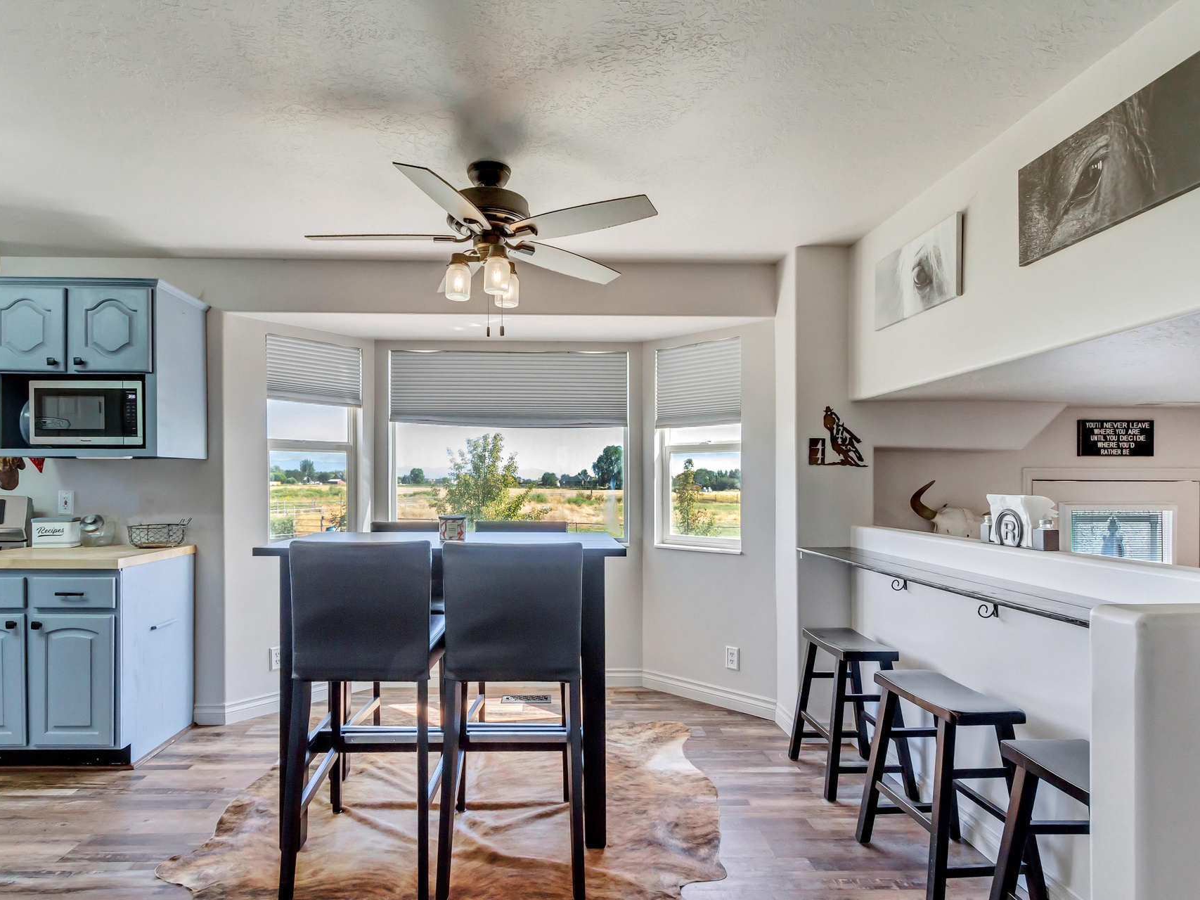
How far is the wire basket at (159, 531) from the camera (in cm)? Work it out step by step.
Endpoints: (126, 527), (191, 519)
Real size ≈ 34.9 cm
Apparent size = √((191 − 126)² + (527 − 519)²) = 65 px
Focal length ≈ 660 px
Depth = focal length × real size ÷ apparent size = 660 × 34.9 ÷ 65 = 354.4 cm
